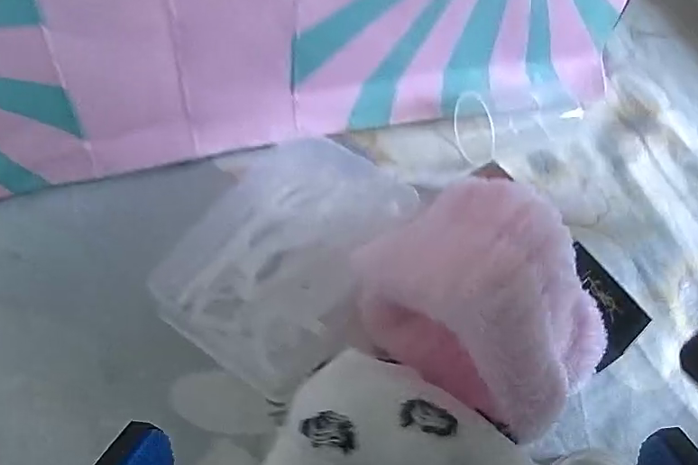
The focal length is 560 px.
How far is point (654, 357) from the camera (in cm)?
19.1
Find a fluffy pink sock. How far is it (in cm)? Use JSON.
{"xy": [474, 296], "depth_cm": 14.4}
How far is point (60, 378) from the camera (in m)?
0.15
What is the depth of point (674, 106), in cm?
26.9
